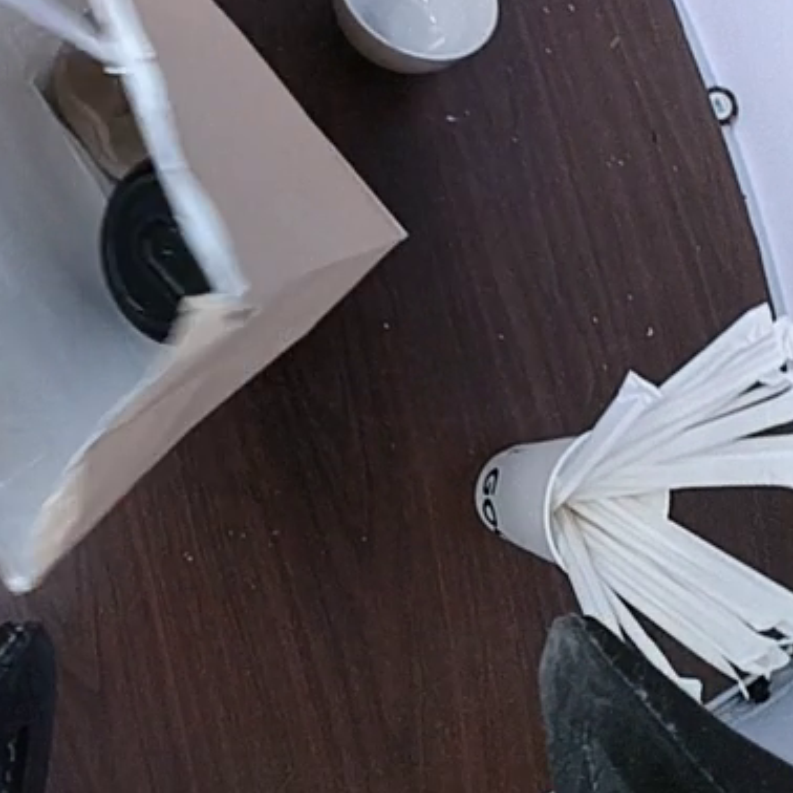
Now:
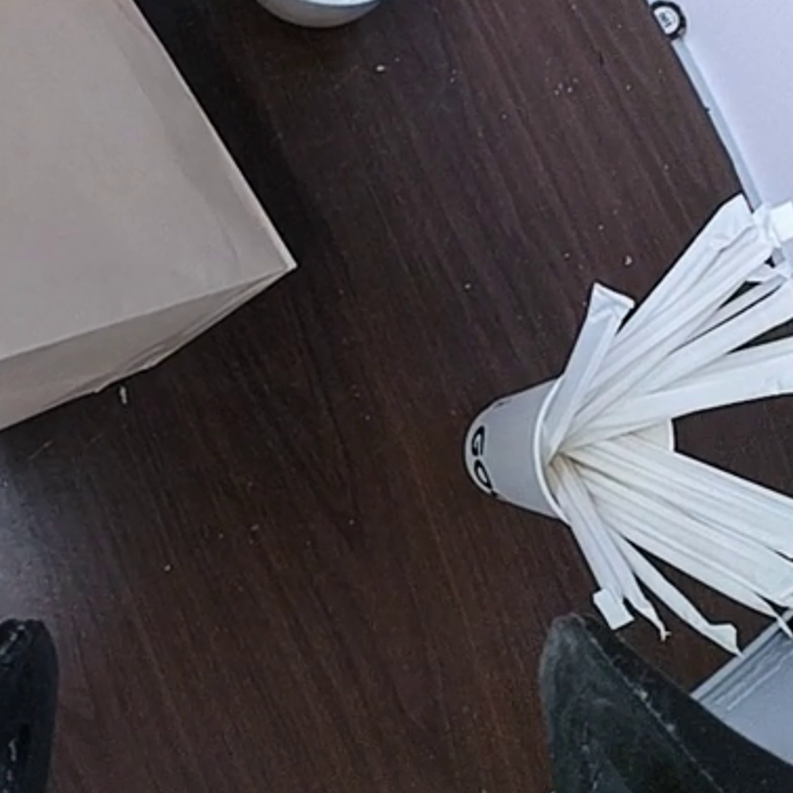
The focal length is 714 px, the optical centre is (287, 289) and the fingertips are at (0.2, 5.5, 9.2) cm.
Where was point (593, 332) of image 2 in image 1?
[619, 409]
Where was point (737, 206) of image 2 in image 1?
[761, 314]
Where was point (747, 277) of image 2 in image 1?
[760, 378]
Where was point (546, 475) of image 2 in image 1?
[551, 522]
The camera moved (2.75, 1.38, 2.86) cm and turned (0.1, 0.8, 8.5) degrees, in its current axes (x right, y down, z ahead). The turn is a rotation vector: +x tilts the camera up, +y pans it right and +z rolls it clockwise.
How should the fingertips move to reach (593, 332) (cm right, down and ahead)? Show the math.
Match in image 1: (619, 409)
Lens distortion: too large to triangulate
Depth ≈ 26.1 cm
Right of the camera ≈ 12.0 cm
Down from the camera ≈ 1.7 cm
From the fingertips = (right, down, depth) − fingertips = (12.0, 1.7, 26.1) − (0.2, 5.5, 9.2) = (11.8, -3.8, 16.9) cm
Between the fingers? no
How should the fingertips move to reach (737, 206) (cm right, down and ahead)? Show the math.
Match in image 1: (761, 314)
Lens distortion: too large to triangulate
Depth ≈ 25.1 cm
Right of the camera ≈ 18.4 cm
Down from the camera ≈ -3.4 cm
From the fingertips = (right, down, depth) − fingertips = (18.4, -3.4, 25.1) − (0.2, 5.5, 9.2) = (18.2, -8.9, 15.9) cm
Between the fingers? no
